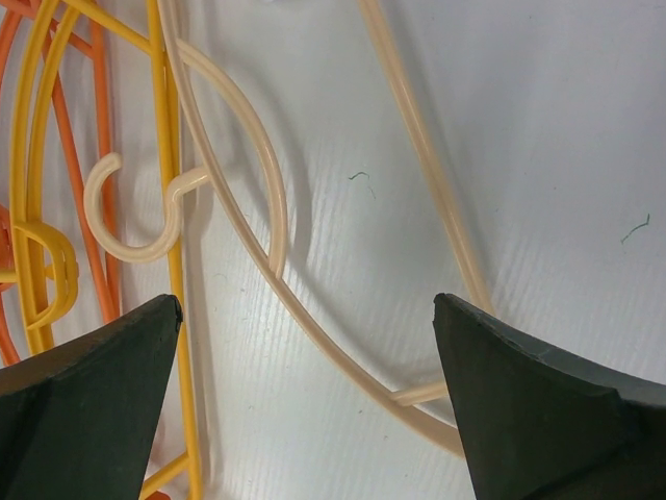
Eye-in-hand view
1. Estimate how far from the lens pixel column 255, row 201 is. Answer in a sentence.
Relative to the camera, pixel column 255, row 201 sits at a depth of 260 millimetres.
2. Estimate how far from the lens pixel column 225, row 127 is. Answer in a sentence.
Relative to the camera, pixel column 225, row 127 sits at a depth of 257 millimetres.
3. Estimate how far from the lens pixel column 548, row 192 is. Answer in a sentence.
Relative to the camera, pixel column 548, row 192 sits at a depth of 226 millimetres.
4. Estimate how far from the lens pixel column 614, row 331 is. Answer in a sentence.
Relative to the camera, pixel column 614, row 331 sits at a depth of 229 millimetres.
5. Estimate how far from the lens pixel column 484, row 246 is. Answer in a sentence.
Relative to the camera, pixel column 484, row 246 sits at a depth of 236 millimetres.
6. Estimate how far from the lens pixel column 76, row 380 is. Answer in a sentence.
Relative to the camera, pixel column 76, row 380 sits at a depth of 83 millimetres.
